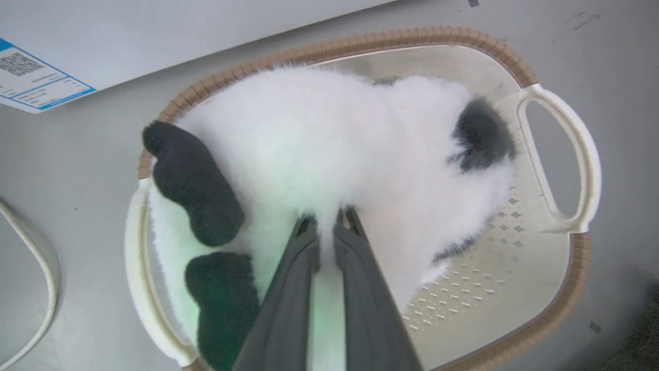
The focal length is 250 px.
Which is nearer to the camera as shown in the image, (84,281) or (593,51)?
(84,281)

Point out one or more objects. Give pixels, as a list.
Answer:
- plush (329, 150)
- blue label (36, 77)

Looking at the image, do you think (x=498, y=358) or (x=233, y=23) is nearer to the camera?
(x=498, y=358)

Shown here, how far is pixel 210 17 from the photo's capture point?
256 millimetres

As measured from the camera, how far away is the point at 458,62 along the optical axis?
215mm

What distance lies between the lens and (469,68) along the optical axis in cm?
22.0

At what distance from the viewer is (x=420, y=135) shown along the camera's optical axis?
134mm

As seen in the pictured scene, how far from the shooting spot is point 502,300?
0.21 meters

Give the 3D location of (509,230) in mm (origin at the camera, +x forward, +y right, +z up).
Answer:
(237, 179, -49)

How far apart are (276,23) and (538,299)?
1.217 ft

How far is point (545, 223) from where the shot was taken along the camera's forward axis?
20.8 centimetres

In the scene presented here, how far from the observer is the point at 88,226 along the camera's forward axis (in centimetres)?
30.1

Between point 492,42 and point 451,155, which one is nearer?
point 451,155

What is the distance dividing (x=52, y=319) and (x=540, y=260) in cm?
53.0

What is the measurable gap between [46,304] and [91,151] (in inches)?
7.65

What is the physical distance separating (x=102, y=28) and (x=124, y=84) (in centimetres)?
10.4

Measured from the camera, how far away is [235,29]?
28.2 centimetres

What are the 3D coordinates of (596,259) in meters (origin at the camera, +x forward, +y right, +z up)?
(0.333, 0.383, -0.113)
